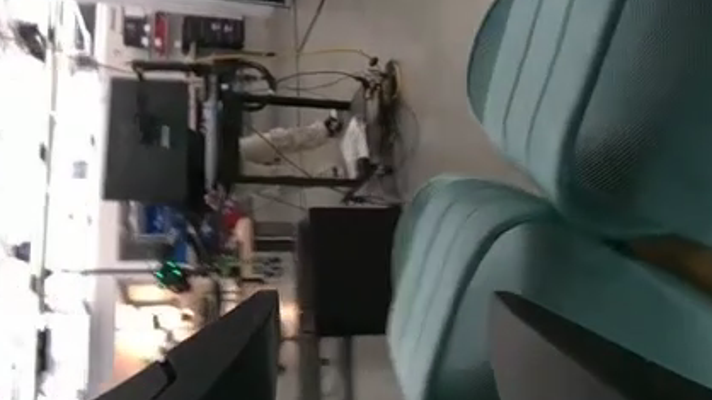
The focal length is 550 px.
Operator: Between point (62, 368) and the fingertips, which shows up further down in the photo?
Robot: point (62, 368)
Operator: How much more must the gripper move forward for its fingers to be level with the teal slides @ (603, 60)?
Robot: 5.6 centimeters
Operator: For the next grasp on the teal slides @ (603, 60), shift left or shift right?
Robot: right
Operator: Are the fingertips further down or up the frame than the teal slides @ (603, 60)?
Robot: down
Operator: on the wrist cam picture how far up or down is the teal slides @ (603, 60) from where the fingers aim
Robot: 4.5 centimeters up
